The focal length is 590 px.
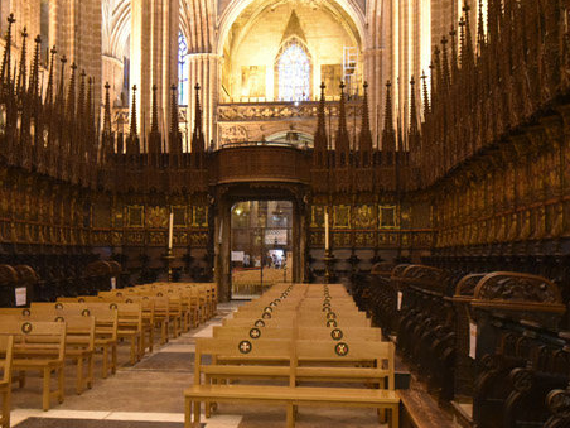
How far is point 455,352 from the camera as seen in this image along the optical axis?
395cm

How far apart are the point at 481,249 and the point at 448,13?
8273mm

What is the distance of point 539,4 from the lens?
23.5 ft

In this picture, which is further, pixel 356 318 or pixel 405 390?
pixel 356 318

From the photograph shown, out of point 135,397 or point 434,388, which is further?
point 135,397

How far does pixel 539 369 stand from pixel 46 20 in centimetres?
3343

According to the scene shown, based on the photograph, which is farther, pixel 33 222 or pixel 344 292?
pixel 33 222

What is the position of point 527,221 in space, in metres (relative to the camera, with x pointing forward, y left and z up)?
(8.14, -3.32, -0.11)

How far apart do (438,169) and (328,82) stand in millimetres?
30844

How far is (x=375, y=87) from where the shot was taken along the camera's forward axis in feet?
111

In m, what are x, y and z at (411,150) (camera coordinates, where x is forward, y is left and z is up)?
(15.26, -3.24, 1.61)

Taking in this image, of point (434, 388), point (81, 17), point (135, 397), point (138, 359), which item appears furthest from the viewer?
point (81, 17)

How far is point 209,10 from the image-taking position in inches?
1467

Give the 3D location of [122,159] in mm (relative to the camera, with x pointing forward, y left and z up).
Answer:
(16040, 4447, 1480)

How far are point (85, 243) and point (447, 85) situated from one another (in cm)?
984

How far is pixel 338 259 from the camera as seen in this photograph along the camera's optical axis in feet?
51.9

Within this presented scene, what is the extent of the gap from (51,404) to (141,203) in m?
11.2

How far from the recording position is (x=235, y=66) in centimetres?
4266

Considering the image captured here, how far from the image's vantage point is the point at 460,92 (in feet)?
35.5

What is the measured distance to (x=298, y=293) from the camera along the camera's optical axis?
9520 mm

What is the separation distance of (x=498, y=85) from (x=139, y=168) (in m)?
10.2

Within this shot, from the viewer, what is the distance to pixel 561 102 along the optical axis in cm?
682

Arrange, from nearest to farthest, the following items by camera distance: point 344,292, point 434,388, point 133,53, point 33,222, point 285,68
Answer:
point 434,388, point 344,292, point 33,222, point 133,53, point 285,68
